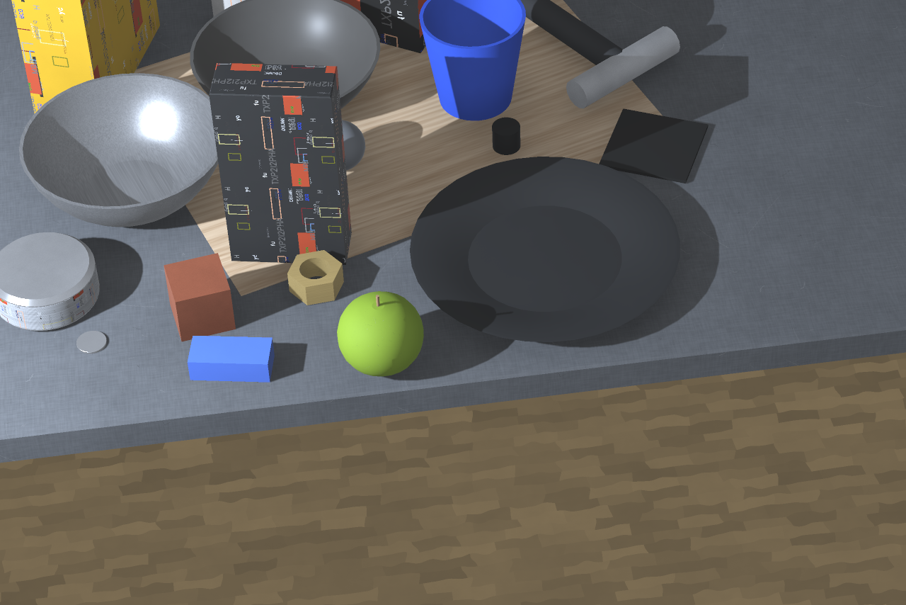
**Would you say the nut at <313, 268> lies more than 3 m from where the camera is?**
nope

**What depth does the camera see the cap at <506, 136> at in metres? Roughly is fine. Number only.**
2.1

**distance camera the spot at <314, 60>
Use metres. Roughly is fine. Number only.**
2.2

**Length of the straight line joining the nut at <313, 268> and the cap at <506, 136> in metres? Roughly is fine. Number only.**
0.2

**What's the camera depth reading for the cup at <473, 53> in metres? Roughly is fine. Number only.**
2.0

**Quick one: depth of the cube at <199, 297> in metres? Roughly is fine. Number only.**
1.9

